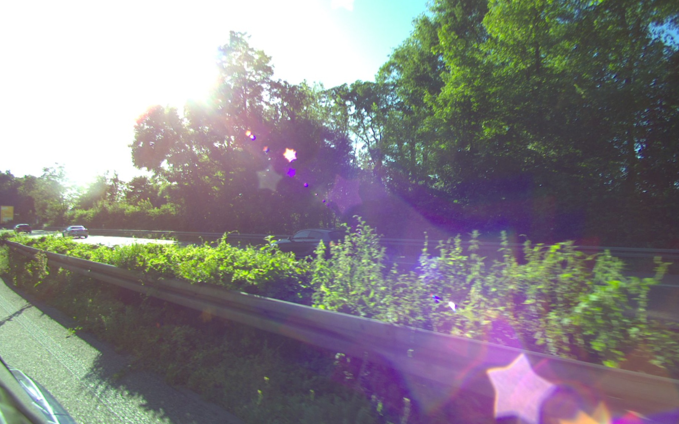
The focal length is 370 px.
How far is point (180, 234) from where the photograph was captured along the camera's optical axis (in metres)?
37.5

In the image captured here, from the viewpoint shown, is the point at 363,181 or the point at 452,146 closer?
the point at 452,146

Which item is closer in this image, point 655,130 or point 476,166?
point 655,130

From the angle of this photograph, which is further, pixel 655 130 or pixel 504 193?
pixel 504 193

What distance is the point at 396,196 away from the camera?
2051 cm

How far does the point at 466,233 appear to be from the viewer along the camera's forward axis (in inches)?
714

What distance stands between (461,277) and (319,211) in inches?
635

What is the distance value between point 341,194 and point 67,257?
1713cm

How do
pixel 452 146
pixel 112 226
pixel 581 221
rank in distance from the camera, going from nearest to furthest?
pixel 581 221
pixel 452 146
pixel 112 226

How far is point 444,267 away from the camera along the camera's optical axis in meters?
13.9

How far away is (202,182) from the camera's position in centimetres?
3797

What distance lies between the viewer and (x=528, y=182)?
16359 mm

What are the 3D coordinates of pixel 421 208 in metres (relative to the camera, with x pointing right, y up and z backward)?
(4.14, 0.17, -19.03)

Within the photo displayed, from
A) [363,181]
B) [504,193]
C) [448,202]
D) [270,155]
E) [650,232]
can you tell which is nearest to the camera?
[650,232]

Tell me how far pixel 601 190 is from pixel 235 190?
72.1ft

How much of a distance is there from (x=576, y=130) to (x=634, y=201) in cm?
361

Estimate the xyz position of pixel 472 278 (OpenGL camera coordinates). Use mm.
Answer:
(4038, -1965, -11322)

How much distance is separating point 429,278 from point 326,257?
4302mm

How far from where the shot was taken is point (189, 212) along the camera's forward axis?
119 feet

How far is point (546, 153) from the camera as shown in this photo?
1676 cm

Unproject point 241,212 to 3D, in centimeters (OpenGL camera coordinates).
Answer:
(-806, -1, -3053)

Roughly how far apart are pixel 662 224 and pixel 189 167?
118 ft

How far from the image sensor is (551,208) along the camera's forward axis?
1547 cm
